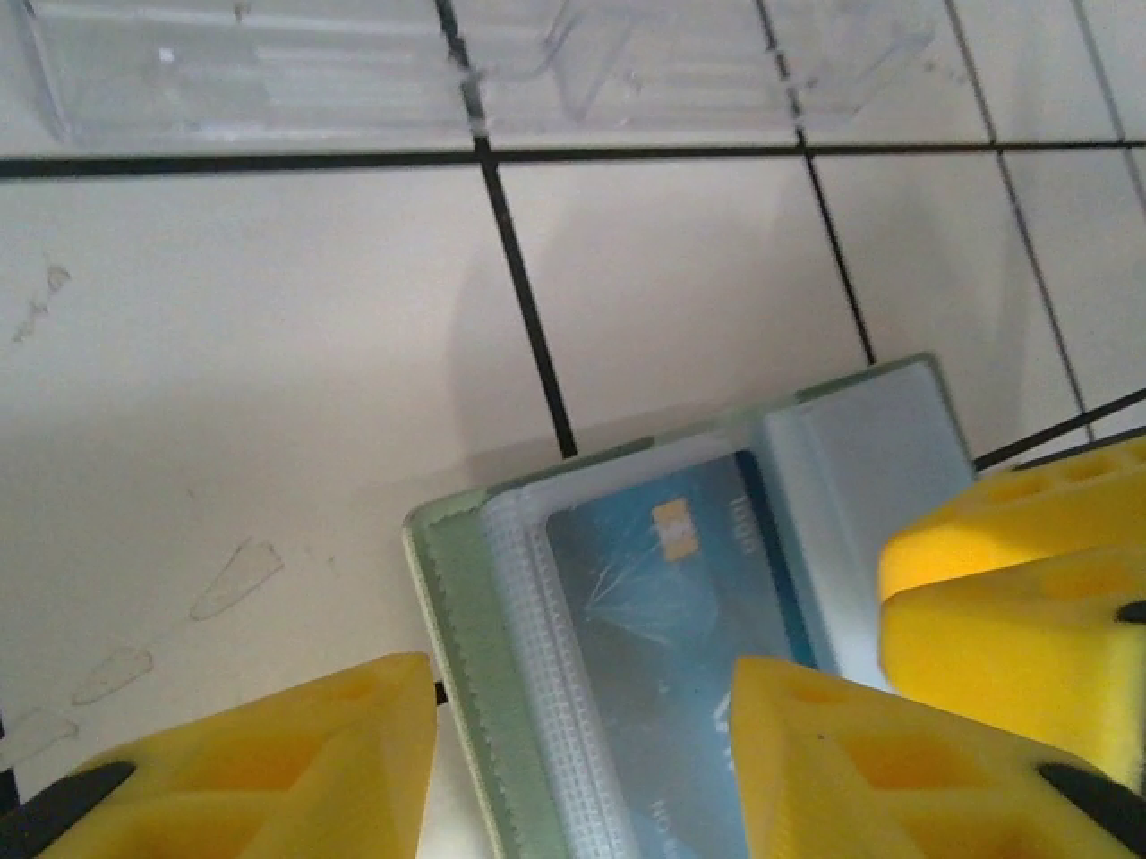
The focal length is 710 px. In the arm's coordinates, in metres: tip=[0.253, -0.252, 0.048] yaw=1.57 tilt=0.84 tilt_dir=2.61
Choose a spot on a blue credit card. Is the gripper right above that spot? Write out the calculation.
Blue credit card: at (672, 593)
Going straight down, the gripper lands at: (486, 671)
Gap right in the image ≈ 0.036 m
Gap up in the image ≈ 0.013 m
Image right, in the arm's axes = (cos(yaw), sin(yaw)) = (cos(1.57), sin(1.57)) = (0.001, 1.000)
Image up, in the arm's axes = (-sin(yaw), cos(yaw)) = (-1.000, 0.001)
Move = gap right × image right + gap up × image up = 0.036 × (0.001, 1.000) + 0.013 × (-1.000, 0.001) = (-0.013, 0.036) m
Target = tip + move = (0.253, -0.252) + (-0.013, 0.036) = (0.240, -0.216) m
Distance to move = √((-0.013)² + 0.036²) = 0.038 m
Lined up (within 0.02 m)? 0.038 ≥ 0.02, so no
